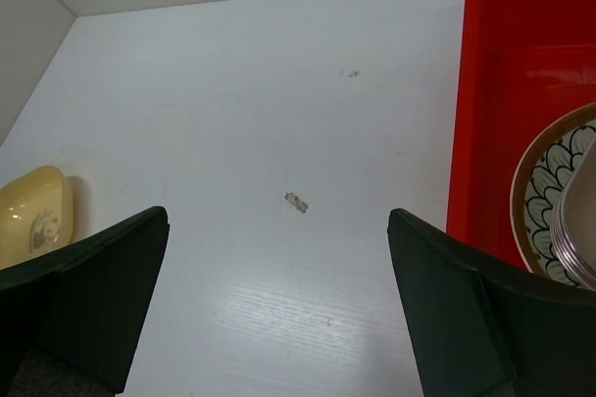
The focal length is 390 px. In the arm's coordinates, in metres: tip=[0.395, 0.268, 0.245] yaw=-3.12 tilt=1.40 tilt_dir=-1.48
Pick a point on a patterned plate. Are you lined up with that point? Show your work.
Patterned plate: pixel (547, 195)
Spot straight below the gripper: (379, 309)
Error right in the image ≈ 0.144 m
Error up in the image ≈ 0.072 m
Image right, in the arm's axes = (cos(yaw), sin(yaw)) = (cos(-3.12), sin(-3.12)) = (-1.000, -0.022)
Image up, in the arm's axes = (-sin(yaw), cos(yaw)) = (0.022, -1.000)
Move = error right * image right + error up * image up = 0.144 * (-1.000, -0.022) + 0.072 * (0.022, -1.000) = (-0.142, -0.075) m
Target = tip + move = (0.395, 0.268) + (-0.142, -0.075) = (0.253, 0.193) m
Distance to move = sqrt((-0.142)^2 + (-0.075)^2) = 0.161 m
Lined up (within 0.02 m)? 0.161 >= 0.02, so no
